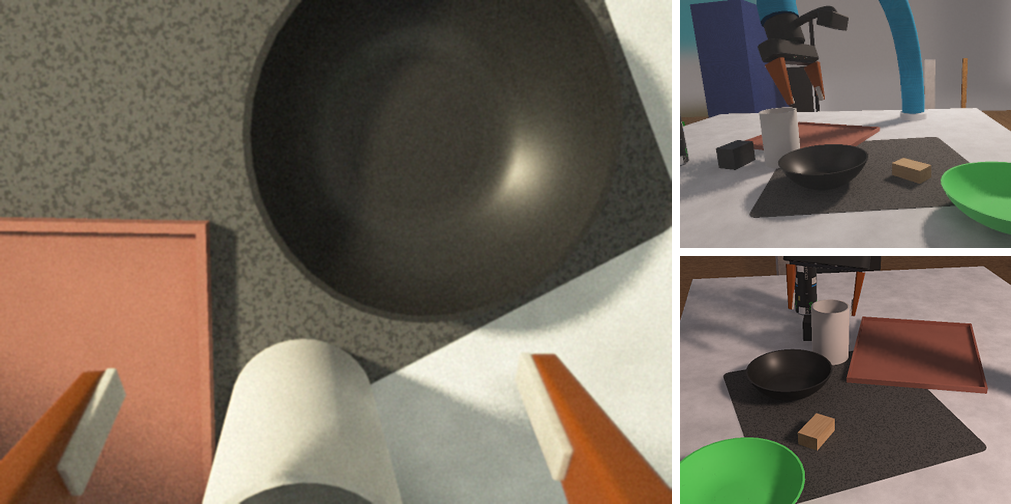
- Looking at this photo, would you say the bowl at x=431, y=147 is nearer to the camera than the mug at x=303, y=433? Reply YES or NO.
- NO
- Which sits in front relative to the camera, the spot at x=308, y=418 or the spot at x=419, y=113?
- the spot at x=308, y=418
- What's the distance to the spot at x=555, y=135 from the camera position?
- 22.7 centimeters
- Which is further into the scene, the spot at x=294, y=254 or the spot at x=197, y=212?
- the spot at x=197, y=212
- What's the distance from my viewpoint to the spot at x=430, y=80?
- 23.5 centimeters
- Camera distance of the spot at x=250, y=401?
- 21.4 centimeters
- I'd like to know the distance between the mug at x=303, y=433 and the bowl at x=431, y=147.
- 13.8 centimeters
